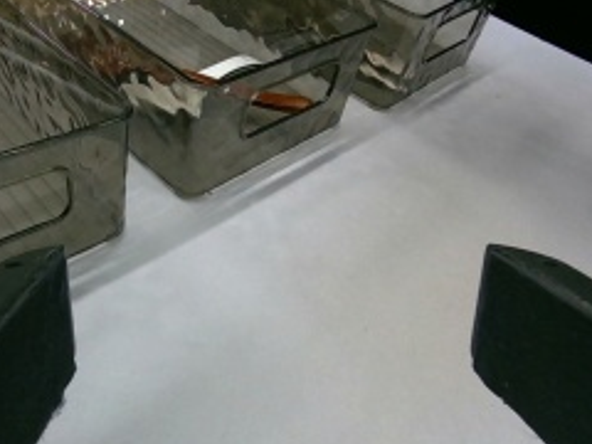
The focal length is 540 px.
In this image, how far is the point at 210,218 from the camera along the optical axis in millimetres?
302

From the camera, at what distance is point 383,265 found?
12.10 inches

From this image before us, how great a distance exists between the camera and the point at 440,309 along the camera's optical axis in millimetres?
294

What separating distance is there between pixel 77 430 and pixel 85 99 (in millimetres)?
153

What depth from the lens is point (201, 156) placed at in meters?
0.287

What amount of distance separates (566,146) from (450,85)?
10.4cm

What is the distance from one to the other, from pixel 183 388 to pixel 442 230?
0.191 metres

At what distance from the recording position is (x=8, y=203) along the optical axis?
0.882 feet

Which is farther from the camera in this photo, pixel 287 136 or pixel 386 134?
pixel 386 134

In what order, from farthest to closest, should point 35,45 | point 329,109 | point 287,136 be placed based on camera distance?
1. point 329,109
2. point 287,136
3. point 35,45

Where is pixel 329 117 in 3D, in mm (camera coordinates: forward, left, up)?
(378, -22, 72)

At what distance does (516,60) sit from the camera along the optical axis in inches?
21.62

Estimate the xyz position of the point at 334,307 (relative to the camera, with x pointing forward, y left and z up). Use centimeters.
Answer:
(27.8, -1.9, -4.4)

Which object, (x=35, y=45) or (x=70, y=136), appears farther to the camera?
(x=35, y=45)

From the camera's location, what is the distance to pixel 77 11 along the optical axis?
292mm

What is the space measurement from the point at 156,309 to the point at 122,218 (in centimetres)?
5.3

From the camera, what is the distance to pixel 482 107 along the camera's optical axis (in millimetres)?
464

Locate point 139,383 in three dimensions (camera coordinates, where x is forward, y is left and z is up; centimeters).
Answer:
(22.2, 6.7, -7.0)

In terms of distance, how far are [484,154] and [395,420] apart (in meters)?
0.240

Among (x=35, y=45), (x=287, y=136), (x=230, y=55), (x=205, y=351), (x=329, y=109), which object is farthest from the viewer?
(x=230, y=55)

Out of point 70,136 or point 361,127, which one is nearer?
point 70,136

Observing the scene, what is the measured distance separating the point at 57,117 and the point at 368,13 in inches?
8.96

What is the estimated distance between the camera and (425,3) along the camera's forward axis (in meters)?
0.518
